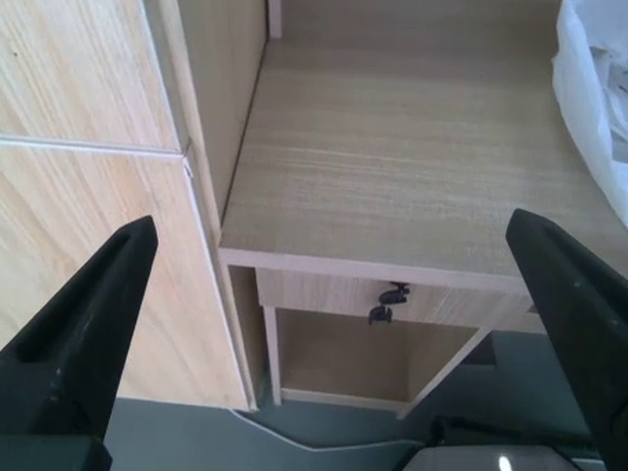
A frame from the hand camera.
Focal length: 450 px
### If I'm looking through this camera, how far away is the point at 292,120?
Roughly 50.7 centimeters from the viewpoint.

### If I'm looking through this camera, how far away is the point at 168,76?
Roughly 27.3 centimeters from the viewpoint.

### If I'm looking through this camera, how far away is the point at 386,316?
Roughly 46.7 centimeters from the viewpoint.

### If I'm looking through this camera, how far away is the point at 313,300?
Roughly 51.2 centimeters from the viewpoint.

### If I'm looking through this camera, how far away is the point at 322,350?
Roughly 97.1 centimeters from the viewpoint.

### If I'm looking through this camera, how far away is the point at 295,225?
Roughly 42.6 centimeters from the viewpoint.

